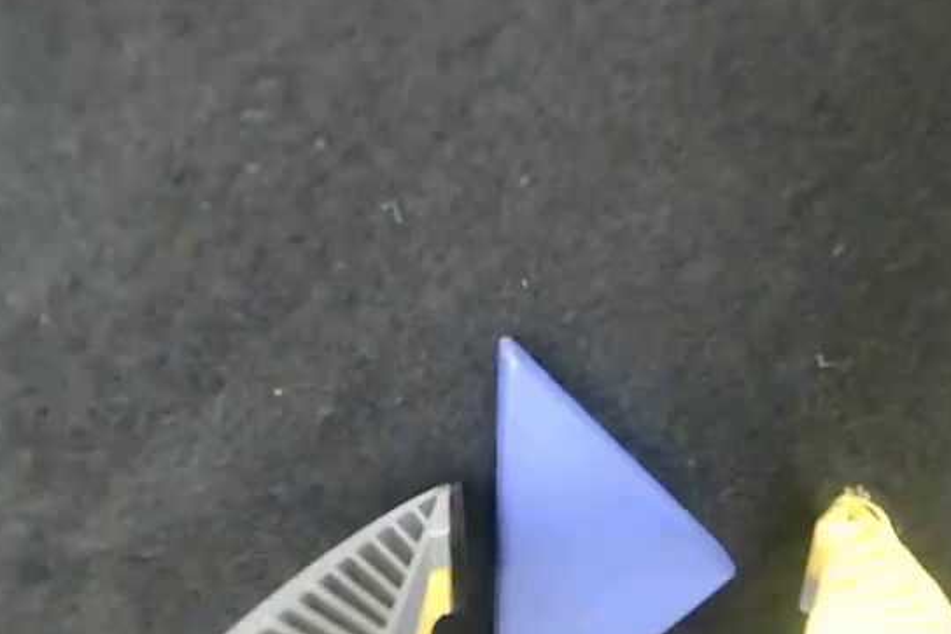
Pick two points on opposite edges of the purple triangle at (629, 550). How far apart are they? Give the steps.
True size ≈ 3.4 cm
Endpoints: (496, 548), (725, 552)
Size in pixels = √((725 - 496)² + (552 - 548)²) = 229 px
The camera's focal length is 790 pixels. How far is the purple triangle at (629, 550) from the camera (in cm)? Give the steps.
Distance = focal length × true size / size in pixels = 790 × 3.4 / 229 = 11.7 cm
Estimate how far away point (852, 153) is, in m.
0.11
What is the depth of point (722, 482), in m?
0.12
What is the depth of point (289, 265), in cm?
10.4
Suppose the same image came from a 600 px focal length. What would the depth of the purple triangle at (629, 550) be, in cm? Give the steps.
Distance = focal length × true size / size in pixels = 600 × 3.4 / 229 = 8.9 cm
